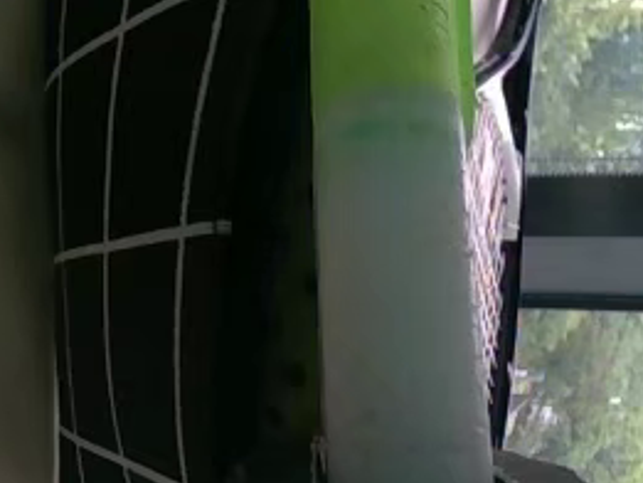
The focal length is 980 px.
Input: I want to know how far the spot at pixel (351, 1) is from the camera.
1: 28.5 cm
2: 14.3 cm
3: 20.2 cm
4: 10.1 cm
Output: 4
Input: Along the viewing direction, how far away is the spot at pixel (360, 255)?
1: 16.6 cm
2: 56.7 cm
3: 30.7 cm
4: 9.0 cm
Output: 4
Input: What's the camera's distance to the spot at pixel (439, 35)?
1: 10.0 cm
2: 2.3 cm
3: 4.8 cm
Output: 1
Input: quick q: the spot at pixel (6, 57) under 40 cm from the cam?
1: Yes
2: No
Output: 1
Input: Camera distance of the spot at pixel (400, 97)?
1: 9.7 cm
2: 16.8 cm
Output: 1
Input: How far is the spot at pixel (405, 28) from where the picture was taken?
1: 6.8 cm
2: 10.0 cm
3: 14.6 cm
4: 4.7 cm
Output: 2
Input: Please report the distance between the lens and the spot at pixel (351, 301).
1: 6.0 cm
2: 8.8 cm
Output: 2
